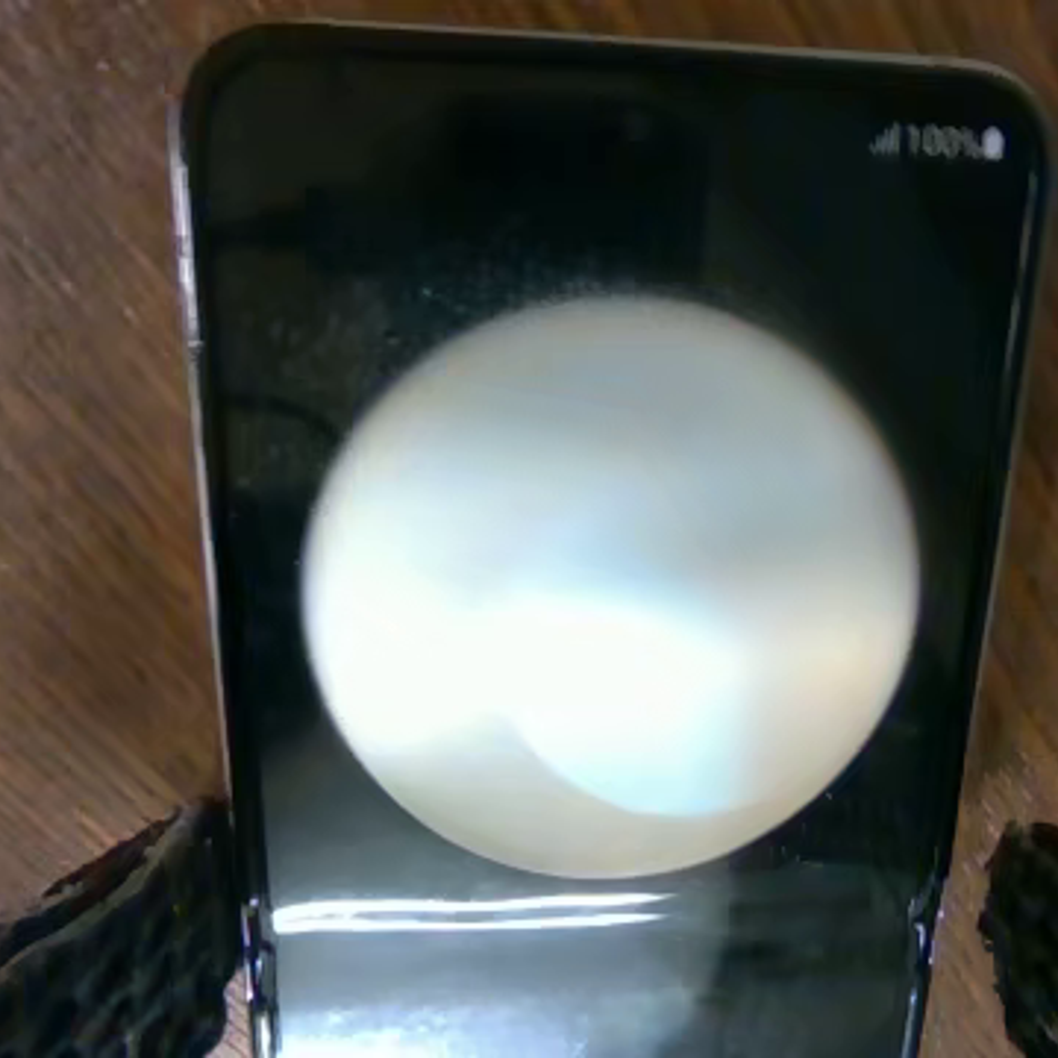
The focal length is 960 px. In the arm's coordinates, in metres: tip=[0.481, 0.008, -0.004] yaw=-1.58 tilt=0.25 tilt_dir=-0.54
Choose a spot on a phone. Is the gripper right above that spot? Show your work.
Phone: pixel (448, 180)
Spot straight below the gripper: (627, 868)
Offset right in the picture ≈ -0.016 m
Offset up in the picture ≈ 0.065 m
Picture right, in the arm's axes = (cos(yaw), sin(yaw)) = (cos(-1.58), sin(-1.58)) = (-0.009, -1.000)
Picture up, in the arm's axes = (-sin(yaw), cos(yaw)) = (1.000, -0.009)
Move = offset right × picture right + offset up × picture up = -0.016 × (-0.009, -1.000) + 0.065 × (1.000, -0.009) = (0.065, 0.015) m
New position = tip + move = (0.481, 0.008) + (0.065, 0.015) = (0.546, 0.023) m
Distance to move = √(0.065² + 0.015²) = 0.067 m
Lined up (within 0.02 m)? 0.067 ≥ 0.02, so no
